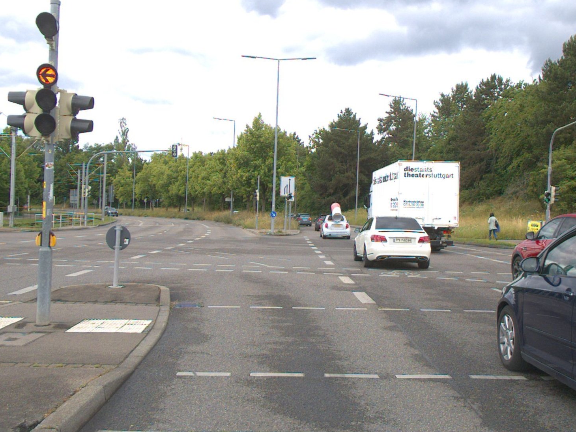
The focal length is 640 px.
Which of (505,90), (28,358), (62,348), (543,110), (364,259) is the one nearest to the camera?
(28,358)

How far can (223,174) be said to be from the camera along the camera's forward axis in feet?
253

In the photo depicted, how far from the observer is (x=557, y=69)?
52814 mm

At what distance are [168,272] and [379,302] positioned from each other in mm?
6334

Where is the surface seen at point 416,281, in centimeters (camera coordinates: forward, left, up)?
(1413, -286, -140)

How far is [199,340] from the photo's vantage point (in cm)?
763

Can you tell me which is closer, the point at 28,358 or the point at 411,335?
the point at 28,358

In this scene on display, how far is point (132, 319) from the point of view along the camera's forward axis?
867 centimetres

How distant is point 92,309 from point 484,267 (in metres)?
12.8

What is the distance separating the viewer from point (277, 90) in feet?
140

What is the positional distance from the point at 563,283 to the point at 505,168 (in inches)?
2659

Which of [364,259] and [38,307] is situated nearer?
[38,307]

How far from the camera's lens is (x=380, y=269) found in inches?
688

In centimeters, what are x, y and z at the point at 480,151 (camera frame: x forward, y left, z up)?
(6815, -2075, 663)

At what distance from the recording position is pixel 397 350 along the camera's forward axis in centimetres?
714

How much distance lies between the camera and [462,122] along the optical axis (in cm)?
7680

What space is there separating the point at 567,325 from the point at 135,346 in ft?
14.5

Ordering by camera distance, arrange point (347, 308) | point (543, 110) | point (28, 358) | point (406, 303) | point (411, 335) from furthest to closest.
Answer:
1. point (543, 110)
2. point (406, 303)
3. point (347, 308)
4. point (411, 335)
5. point (28, 358)

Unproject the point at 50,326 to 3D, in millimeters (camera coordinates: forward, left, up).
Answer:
(8072, 2971, -1312)

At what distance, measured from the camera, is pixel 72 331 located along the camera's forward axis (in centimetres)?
773

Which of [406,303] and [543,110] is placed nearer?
[406,303]

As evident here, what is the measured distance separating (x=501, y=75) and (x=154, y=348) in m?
69.8

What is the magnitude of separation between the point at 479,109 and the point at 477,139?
3.50m
